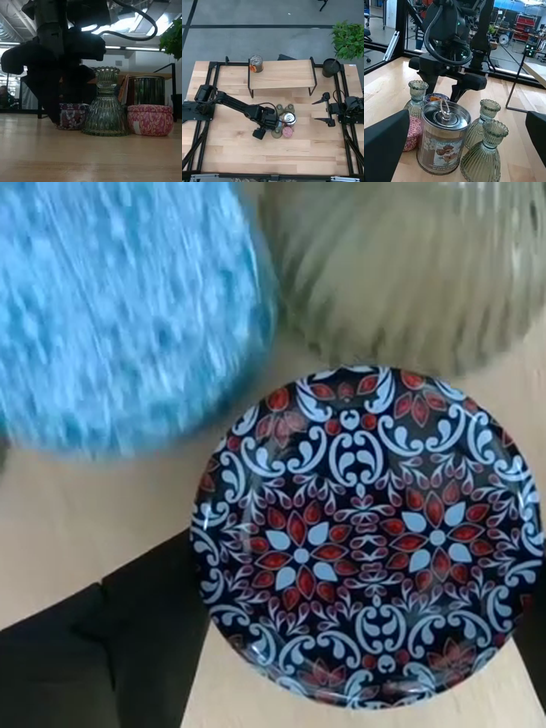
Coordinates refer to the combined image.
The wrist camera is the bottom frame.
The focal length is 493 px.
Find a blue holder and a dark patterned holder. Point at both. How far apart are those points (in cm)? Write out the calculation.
Blue holder: at (86, 312), depth ≈ 8.7 cm
Dark patterned holder: at (369, 536), depth ≈ 8.4 cm
Gap in the image plane ≈ 6.4 cm
Depth gap = 8.7 − 8.4 = 0.3 cm
Distance = √(gap in the image plane² + depth gap²) = √(6.4² + 0.3²) = 6.4 cm
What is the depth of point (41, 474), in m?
0.13
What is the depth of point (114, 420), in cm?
9.0
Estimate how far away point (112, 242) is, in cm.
8.5
